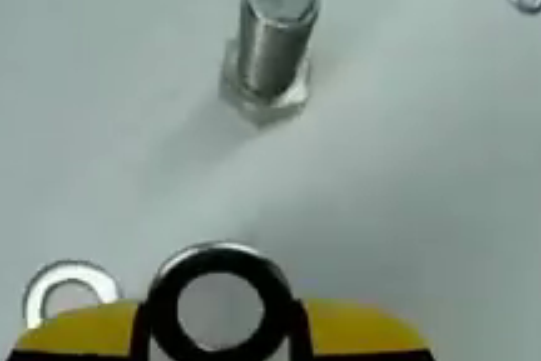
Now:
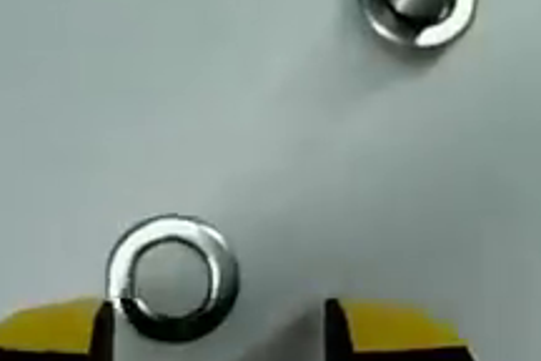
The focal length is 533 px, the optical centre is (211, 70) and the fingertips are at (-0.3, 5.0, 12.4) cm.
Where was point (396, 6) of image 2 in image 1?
[248, 83]
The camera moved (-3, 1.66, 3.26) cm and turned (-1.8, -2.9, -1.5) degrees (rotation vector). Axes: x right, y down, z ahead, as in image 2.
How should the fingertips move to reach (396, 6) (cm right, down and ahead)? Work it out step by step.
In image 1: (248, 83)
Lens distortion: small
Without the rotation = (248, 83) rotated by (1.8, 2.9, 1.5) degrees = (275, 68)
Parallax in x = 275 - 396 = -121 px
Pixels from centre = 275 - 211 = 64 px
Depth = (focal length × move right - pixels from centre × move ahead) / parallax = (533 × (-3) - 64 × 3.26) / (-121) = (-1599 - 208.64) / (-121) = -1807.64 / (-121) = 14.9 cm
Right of the camera ≈ 5.5 cm
Down from the camera ≈ -1.9 cm
Offset = (right, down, depth) - fingertips = (5.5, -1.9, 14.9) - (-0.3, 5.0, 12.4) = (5.8, -6.9, 2.5) cm
Is that point where the fingertips would close? no
